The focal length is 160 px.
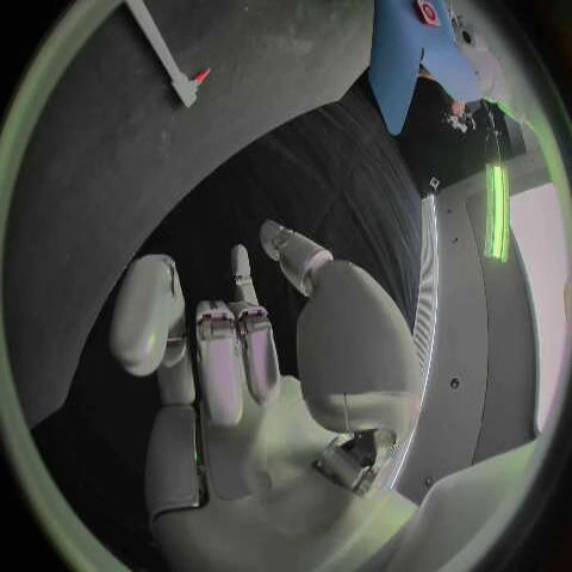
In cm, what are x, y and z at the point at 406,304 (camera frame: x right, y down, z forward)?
(124.3, 15.6, 132.1)

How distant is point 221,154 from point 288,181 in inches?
23.68

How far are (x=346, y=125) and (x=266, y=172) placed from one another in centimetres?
102.0

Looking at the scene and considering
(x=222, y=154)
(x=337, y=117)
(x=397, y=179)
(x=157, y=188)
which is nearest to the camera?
(x=157, y=188)

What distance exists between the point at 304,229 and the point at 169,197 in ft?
2.204

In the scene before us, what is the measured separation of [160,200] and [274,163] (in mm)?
716

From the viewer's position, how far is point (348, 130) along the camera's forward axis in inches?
43.83

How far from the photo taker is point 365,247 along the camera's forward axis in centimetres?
104.0

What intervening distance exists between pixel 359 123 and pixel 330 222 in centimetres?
118.9

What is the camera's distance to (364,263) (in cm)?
101.7

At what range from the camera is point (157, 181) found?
0.163m

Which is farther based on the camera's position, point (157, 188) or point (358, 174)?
point (358, 174)

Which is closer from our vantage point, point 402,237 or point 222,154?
point 222,154

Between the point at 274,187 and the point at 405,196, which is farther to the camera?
the point at 405,196

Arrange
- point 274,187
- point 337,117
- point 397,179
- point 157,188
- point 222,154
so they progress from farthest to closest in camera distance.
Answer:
point 397,179
point 337,117
point 274,187
point 222,154
point 157,188

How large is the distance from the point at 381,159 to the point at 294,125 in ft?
3.696

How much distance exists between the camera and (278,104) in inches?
10.44

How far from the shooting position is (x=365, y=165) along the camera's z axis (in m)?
1.162

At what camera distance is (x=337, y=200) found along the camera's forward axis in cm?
94.8

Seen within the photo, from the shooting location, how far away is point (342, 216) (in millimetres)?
956

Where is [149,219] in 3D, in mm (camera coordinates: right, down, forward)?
(-212, -83, 197)

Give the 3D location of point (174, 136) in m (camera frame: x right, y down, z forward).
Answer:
(-0.129, -0.143, 0.135)

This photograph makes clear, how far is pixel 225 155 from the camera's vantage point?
276 mm
